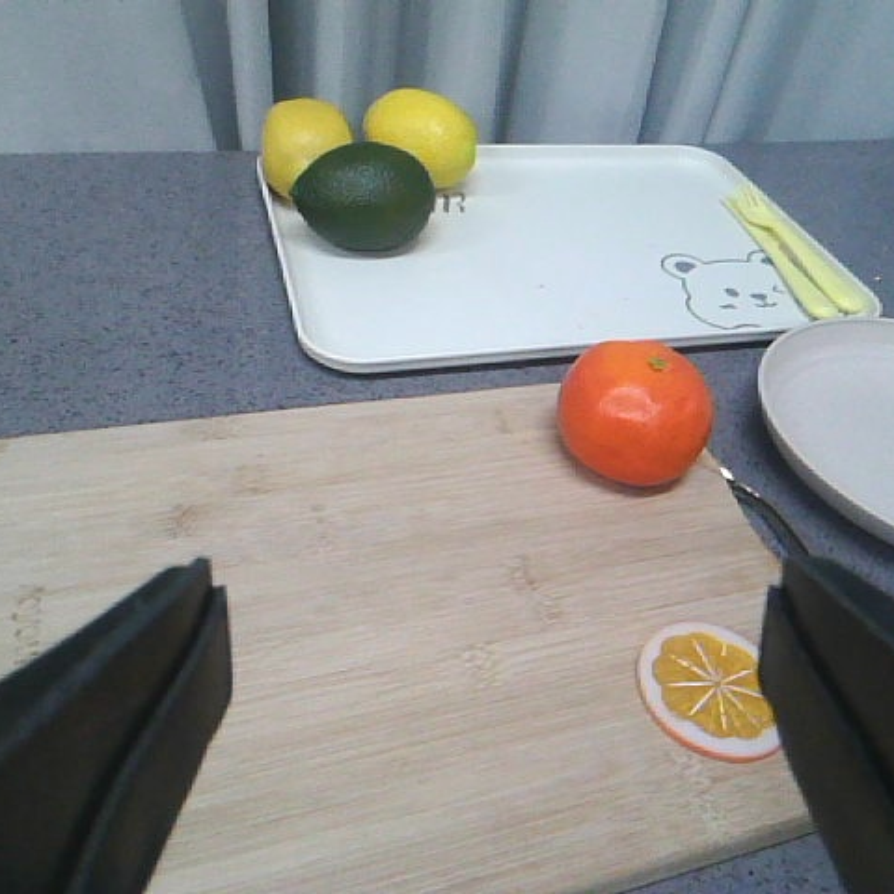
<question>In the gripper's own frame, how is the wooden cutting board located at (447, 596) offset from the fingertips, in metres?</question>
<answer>0.016 m to the left, 0.124 m down, 0.215 m forward</answer>
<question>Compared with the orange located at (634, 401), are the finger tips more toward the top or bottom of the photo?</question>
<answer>Bottom</answer>
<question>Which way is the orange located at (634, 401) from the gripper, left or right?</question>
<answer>Right</answer>
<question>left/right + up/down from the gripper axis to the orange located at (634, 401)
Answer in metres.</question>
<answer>0.064 m to the right, 0.065 m down</answer>
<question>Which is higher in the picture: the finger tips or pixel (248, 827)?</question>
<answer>The finger tips</answer>
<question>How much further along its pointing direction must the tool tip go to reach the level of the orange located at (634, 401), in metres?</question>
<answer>About 0.279 m</answer>
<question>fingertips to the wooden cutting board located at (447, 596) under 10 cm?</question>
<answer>No</answer>
